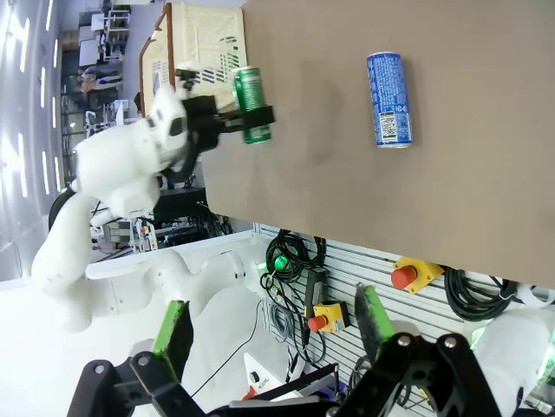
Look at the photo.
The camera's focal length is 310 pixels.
the point at (20,183) vs the blue can near (389,97) nearer: the blue can near (389,97)
the point at (338,369) depth value: 87.3 cm
foreground pick, the point at (313,65) vs the point at (29,234): the point at (313,65)
the point at (30,362) camera distance: 124.0 cm
the point at (206,89) depth estimate: 70.0 cm
